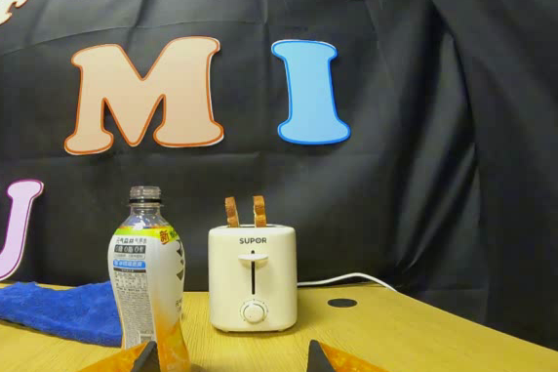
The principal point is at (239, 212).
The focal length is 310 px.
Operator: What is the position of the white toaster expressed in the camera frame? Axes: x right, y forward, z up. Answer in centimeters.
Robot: [1.9, 39.4, -6.7]
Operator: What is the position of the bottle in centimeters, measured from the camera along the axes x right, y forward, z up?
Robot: [-6.7, 21.9, -2.8]
